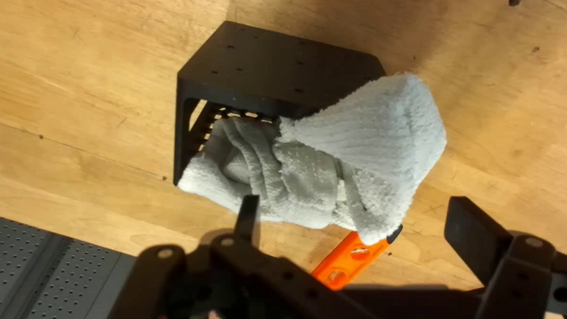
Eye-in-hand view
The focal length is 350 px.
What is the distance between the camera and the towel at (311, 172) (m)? 0.220
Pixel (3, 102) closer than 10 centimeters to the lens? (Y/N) N
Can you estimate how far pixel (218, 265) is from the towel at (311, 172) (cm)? 11.8
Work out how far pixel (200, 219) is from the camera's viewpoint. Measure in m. 0.429
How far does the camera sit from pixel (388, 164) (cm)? 17.4
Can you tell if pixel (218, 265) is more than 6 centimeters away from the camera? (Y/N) Y
